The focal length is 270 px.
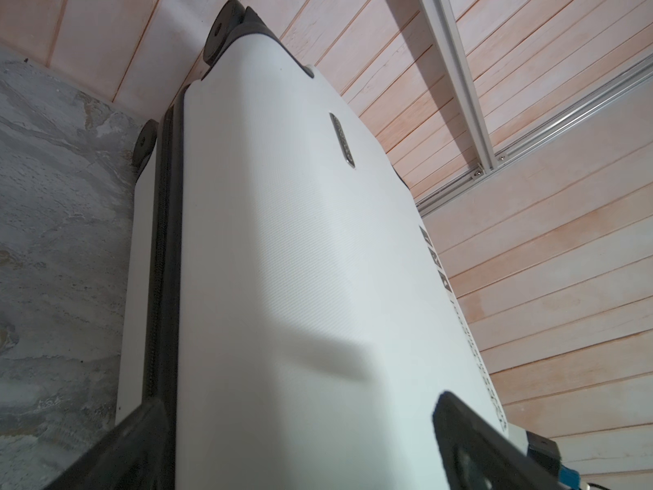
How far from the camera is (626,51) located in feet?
2.136

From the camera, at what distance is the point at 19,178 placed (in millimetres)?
221

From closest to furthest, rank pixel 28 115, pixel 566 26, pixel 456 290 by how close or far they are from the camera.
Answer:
pixel 28 115
pixel 566 26
pixel 456 290

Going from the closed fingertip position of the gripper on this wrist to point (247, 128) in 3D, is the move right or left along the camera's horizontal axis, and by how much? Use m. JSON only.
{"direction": "left", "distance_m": 0.038}

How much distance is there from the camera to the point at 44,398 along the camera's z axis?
0.567 ft

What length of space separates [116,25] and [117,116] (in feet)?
0.316

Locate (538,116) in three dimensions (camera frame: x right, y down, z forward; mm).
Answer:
(512, -291, 736)

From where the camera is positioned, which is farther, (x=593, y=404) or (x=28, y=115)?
(x=593, y=404)

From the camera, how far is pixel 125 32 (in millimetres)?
321

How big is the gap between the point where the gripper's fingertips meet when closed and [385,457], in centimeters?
5.2

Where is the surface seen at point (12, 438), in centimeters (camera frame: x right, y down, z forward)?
(-20.3, 11.7, 15.3)

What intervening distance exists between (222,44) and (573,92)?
0.822 m

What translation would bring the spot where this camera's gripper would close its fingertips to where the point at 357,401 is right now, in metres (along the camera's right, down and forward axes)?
(0.024, 0.011, 0.029)

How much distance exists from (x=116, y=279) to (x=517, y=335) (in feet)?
2.734

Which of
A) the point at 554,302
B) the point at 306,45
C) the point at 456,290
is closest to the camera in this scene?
the point at 306,45

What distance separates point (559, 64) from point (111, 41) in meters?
0.806

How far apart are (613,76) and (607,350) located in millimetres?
564

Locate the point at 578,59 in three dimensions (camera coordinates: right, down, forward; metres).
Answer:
(0.511, -0.354, 0.630)

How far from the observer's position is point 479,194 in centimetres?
82.3

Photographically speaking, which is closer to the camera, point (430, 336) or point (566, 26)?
point (430, 336)

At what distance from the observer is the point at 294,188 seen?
0.150 meters

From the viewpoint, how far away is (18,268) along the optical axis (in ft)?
0.634

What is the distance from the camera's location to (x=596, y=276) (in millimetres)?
667

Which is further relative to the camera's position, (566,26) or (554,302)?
(554,302)

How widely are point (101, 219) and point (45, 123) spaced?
0.112 m

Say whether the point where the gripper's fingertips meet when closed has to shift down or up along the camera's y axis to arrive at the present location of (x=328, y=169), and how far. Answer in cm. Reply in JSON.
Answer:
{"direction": "up", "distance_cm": 9.9}

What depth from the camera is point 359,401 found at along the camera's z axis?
0.397 ft
